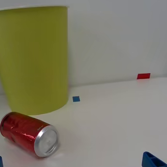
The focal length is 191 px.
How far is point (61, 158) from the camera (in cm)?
30.3
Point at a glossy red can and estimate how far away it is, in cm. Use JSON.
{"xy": [30, 134], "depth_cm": 29.2}
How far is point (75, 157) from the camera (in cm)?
30.4
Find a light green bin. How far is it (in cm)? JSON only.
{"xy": [29, 58], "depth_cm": 38.9}
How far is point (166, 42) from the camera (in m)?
0.591
